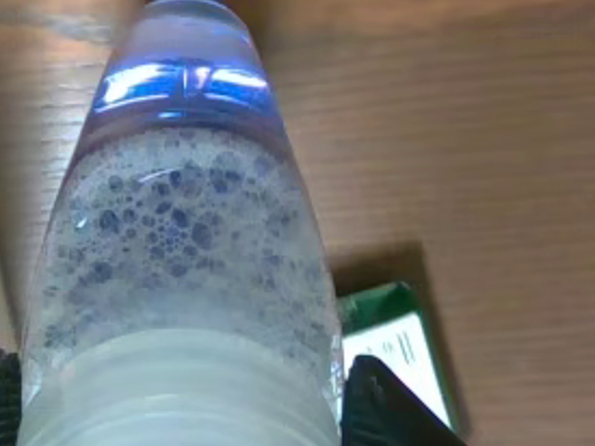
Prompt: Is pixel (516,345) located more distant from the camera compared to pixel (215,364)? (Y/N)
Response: Y

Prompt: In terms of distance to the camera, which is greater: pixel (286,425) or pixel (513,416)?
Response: Pixel (513,416)

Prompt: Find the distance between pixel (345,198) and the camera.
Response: Around 24.2cm

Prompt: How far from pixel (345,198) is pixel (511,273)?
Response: Around 6.8cm

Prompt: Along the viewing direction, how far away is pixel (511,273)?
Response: Around 26.5cm

